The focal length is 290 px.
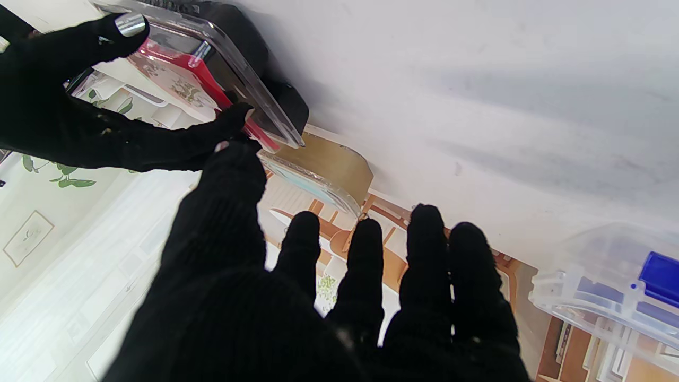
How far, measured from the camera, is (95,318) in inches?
24.51

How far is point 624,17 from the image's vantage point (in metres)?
0.098

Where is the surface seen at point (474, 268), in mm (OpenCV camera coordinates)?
(51, 30, 110)

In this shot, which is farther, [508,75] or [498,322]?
[508,75]

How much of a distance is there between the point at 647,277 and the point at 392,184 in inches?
9.67

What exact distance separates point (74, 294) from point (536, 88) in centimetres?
93.0

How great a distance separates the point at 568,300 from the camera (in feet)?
0.709

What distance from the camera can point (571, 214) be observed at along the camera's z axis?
9.07 inches

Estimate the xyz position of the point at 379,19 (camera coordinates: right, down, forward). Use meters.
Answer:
(0.020, -0.088, 0.151)

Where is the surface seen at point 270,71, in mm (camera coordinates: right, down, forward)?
(-62, -105, 259)

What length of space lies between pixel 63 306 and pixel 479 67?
0.925 meters

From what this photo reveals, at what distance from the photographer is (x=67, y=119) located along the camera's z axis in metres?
0.167

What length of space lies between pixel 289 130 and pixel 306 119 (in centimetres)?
2.5

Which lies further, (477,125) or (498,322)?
(477,125)

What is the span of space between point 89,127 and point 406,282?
0.205m

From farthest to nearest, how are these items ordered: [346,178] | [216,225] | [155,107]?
[155,107] > [346,178] > [216,225]

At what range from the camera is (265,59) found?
22.6 centimetres

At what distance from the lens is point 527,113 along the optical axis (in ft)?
0.522

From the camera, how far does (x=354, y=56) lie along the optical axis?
188mm

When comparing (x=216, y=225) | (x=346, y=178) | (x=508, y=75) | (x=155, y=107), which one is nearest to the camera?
(x=216, y=225)

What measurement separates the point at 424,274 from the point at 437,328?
0.023 metres

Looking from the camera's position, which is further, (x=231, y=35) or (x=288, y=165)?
(x=288, y=165)

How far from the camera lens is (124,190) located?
2.547ft
